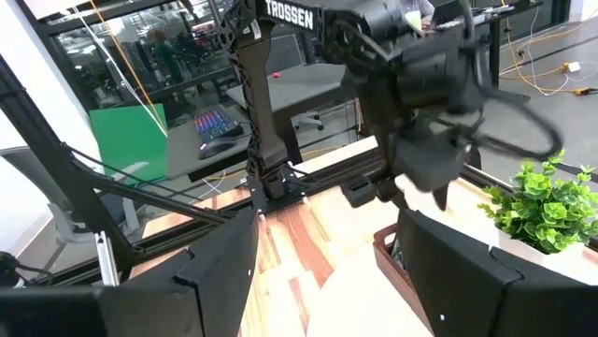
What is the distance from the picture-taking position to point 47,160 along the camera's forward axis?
54.0 cm

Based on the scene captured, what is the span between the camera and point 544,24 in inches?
154.19

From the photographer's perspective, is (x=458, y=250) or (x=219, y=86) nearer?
(x=458, y=250)

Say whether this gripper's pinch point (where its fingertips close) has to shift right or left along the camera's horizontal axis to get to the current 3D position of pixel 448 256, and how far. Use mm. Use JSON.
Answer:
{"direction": "right", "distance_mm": 25}

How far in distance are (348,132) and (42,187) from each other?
250.2cm

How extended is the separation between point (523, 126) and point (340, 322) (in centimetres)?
258.2

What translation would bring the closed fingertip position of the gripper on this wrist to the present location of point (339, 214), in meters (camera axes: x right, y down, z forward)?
(0.061, 0.076, 0.526)

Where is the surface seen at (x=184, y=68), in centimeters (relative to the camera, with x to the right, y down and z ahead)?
(-140.1, -116.0, 349.3)

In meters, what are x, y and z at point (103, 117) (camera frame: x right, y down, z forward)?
(-2.134, -0.545, 3.171)

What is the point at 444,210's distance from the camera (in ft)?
1.36

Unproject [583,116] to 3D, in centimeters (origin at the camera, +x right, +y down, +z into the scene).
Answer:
(205.2, -38.9, 222.2)

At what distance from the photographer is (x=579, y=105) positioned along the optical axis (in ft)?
7.74

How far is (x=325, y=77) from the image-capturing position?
1.18 metres

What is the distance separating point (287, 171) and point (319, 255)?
11.71 inches

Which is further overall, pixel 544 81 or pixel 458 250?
pixel 544 81

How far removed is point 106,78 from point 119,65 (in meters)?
0.19

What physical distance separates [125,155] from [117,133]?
0.27 metres

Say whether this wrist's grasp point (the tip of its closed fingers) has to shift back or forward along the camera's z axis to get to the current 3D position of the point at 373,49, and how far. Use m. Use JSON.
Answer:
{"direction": "forward", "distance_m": 0.191}

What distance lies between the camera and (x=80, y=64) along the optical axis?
3.12 metres

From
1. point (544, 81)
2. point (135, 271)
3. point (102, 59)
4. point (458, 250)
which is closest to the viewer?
point (458, 250)

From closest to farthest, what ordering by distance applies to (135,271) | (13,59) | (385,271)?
(385,271) < (135,271) < (13,59)

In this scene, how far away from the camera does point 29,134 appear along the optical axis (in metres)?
0.52

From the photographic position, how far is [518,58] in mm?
3518

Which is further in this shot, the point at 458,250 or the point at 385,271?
the point at 385,271

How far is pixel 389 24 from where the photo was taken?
12.36 inches

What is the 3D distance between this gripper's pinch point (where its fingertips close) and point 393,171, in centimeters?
26.6

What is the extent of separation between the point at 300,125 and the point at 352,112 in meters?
0.64
